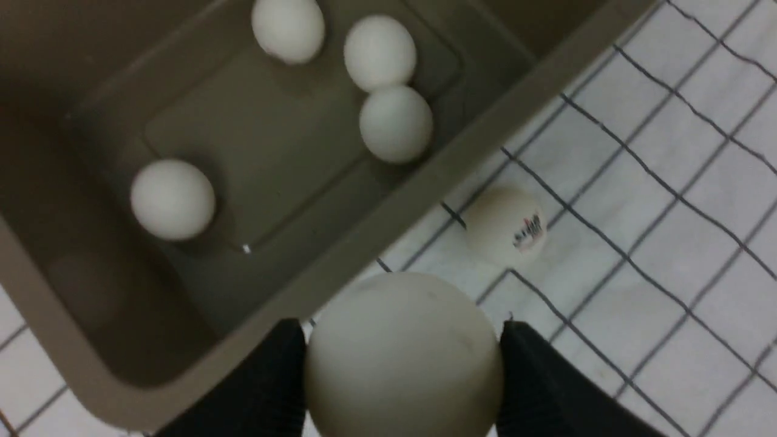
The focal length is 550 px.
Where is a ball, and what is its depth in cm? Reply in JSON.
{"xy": [405, 372], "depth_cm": 9.4}
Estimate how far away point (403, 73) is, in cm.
29.4
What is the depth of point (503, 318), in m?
0.28
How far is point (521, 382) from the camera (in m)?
0.10
